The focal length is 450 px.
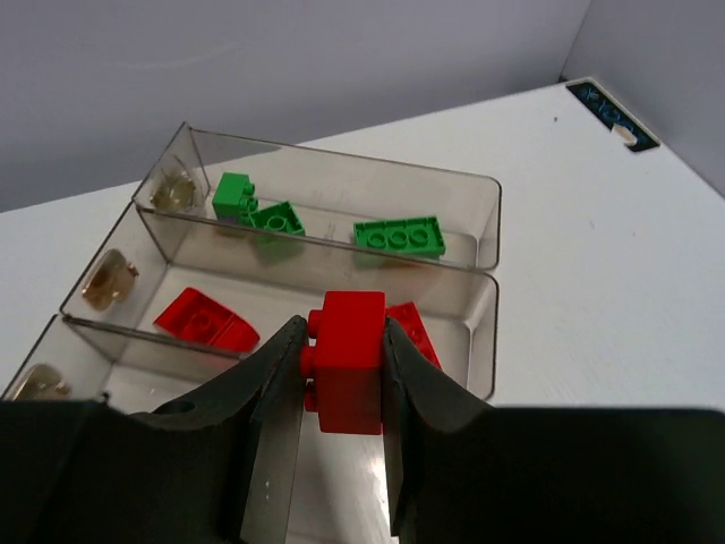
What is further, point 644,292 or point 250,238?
point 644,292

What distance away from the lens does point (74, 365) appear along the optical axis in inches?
9.68

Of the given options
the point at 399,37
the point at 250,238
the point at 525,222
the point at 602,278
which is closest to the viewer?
the point at 250,238

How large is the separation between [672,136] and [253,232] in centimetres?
39.8

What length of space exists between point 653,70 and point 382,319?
438 millimetres

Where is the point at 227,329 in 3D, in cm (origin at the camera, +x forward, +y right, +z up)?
(27.2, -8.3, -3.1)

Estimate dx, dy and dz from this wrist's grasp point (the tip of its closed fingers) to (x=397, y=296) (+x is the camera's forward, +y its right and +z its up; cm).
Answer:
(15.3, 2.9, 0.5)

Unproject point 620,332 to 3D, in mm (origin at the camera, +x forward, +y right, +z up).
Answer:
(306, 179, -38)

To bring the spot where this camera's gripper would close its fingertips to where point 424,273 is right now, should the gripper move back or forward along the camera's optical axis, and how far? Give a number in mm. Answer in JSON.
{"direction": "forward", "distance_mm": 121}

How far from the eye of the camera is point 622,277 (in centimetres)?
33.2

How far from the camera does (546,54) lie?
0.48 metres

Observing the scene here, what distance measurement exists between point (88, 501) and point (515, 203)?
1.230 ft

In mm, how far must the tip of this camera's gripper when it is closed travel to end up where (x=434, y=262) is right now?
123

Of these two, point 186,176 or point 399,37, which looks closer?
point 186,176

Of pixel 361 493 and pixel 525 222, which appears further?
pixel 525 222

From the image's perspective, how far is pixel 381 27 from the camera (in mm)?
383

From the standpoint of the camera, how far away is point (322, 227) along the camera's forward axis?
0.35 metres

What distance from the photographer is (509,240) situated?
0.35m

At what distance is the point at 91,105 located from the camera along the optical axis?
0.34m

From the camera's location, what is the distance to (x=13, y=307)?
0.30 meters

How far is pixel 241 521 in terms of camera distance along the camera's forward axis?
0.233ft

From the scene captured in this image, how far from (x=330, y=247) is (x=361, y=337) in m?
0.15

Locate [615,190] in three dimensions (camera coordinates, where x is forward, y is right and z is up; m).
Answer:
(0.381, 0.219, 0.076)

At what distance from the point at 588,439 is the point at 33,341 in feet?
1.15

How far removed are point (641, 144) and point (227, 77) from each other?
0.38 m

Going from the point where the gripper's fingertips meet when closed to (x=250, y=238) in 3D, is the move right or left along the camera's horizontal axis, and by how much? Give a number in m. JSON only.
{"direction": "left", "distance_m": 0.063}

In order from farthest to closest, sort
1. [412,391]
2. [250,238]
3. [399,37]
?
[399,37]
[250,238]
[412,391]
